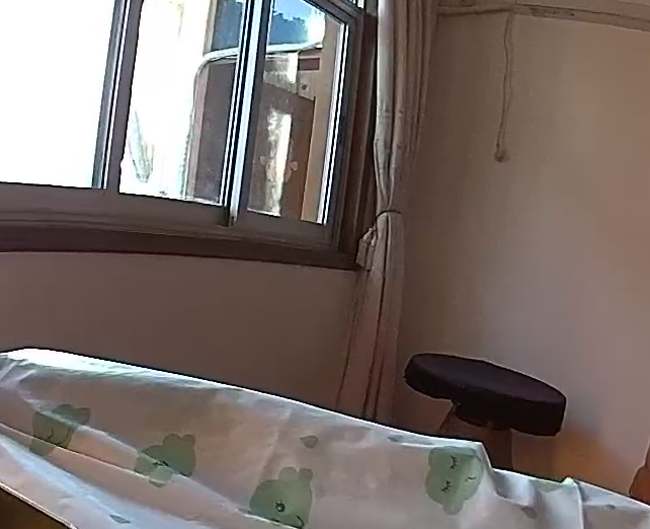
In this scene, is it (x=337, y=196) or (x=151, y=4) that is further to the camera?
(x=337, y=196)

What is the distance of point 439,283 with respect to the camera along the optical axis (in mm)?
2642

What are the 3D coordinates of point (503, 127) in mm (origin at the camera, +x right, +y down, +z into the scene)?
(773, -614, 2560)

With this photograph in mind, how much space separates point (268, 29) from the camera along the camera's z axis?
6.583 feet

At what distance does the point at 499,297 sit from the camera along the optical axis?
2.519 metres

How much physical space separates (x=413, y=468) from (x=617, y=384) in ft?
7.006

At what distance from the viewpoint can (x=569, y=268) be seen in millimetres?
2386

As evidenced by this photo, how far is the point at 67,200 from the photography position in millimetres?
1440

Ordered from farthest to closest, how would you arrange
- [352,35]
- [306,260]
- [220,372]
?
1. [352,35]
2. [306,260]
3. [220,372]

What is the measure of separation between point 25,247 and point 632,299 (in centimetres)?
210.7

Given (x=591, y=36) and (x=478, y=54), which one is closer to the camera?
(x=591, y=36)

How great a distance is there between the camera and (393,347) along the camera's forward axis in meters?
2.515

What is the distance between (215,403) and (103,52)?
135.6cm

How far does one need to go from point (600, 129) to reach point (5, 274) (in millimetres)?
2221

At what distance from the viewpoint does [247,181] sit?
2023mm

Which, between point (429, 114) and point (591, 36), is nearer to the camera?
point (591, 36)

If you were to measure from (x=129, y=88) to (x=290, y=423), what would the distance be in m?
1.338

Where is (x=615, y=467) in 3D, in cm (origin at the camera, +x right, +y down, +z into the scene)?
(119.1, 69.6, 220.1)

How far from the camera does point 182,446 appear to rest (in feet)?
1.445

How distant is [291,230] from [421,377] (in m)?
0.685

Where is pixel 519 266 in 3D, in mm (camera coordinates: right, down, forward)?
(802, -32, 2490)

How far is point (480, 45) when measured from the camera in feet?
8.597

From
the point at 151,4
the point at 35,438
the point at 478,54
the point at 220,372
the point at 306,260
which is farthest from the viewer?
the point at 478,54
